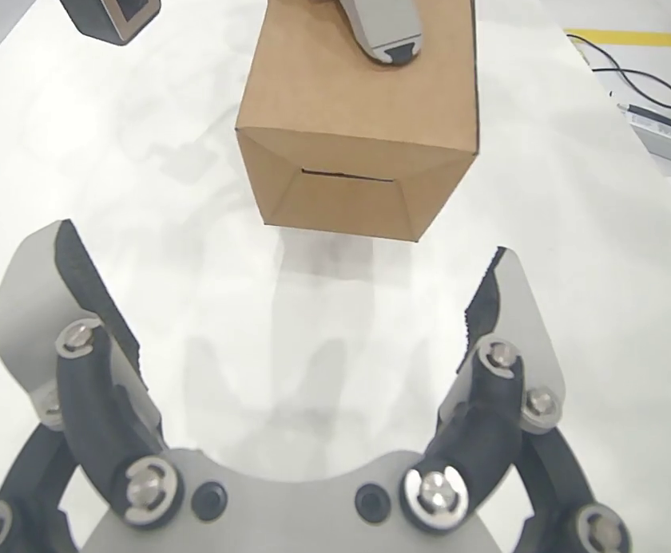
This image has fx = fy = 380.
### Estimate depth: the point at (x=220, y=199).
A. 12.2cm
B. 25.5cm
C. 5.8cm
B

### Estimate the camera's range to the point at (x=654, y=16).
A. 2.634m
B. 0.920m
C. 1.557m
C

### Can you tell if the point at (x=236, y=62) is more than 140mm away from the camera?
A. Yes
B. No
A

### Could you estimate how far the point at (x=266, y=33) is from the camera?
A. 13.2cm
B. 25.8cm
A

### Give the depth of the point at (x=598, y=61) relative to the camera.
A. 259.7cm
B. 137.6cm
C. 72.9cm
B

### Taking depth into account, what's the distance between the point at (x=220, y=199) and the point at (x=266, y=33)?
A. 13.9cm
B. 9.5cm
A

